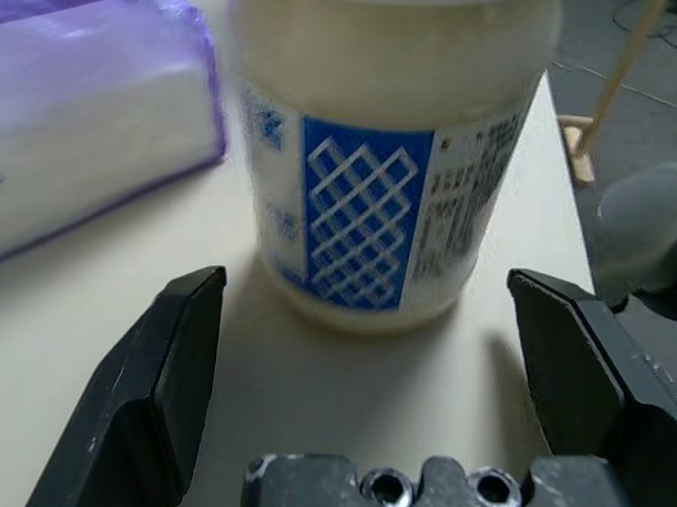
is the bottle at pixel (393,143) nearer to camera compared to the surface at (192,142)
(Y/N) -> Y.
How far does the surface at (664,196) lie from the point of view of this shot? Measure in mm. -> 301 mm.
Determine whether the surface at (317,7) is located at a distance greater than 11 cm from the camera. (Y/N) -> N.
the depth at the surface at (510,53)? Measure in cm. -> 7.3 cm.
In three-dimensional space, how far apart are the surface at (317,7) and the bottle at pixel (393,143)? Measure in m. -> 0.023 m.
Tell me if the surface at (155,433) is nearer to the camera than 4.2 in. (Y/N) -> Y.
